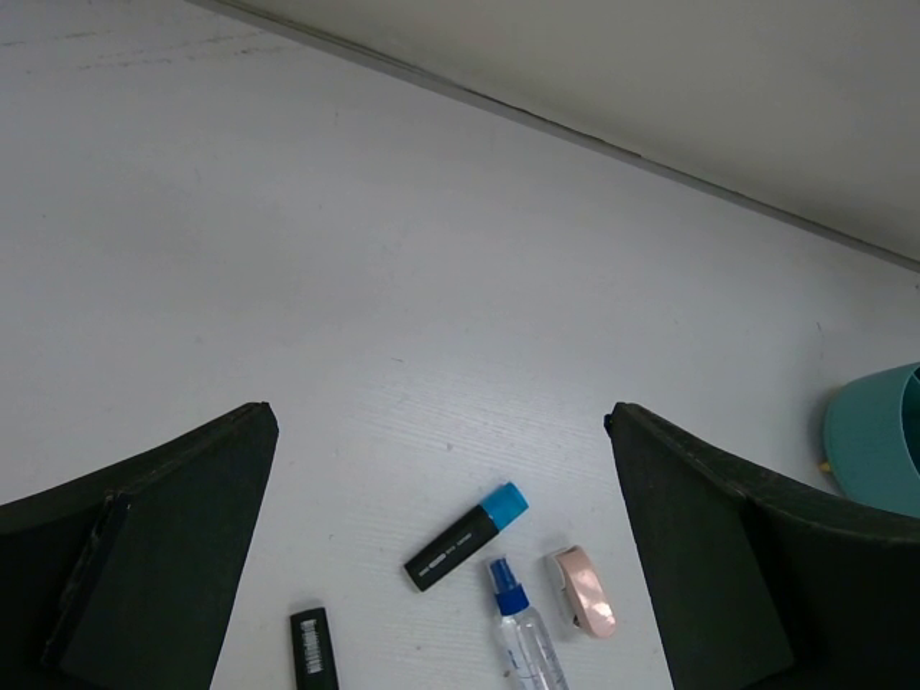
(1) How wide should I open the fingers to get around the blue-capped marker in centimeters? Roughly is fine.
Solution: 3
(2) Whats the length of the blue-capped marker
I need it in centimeters. Roughly is fine.
Solution: 10
(3) How far from the camera would you say the blue-capped marker is in centimeters? Roughly is fine.
Solution: 43
(4) How much is the distance from the blue-capped marker located at (499, 509) to the bottle located at (522, 631) in centimeters? Roughly is fine.
Solution: 9
(5) What distance is the bottle located at (522, 631) from the camera at in centimeters? Roughly is fine.
Solution: 41
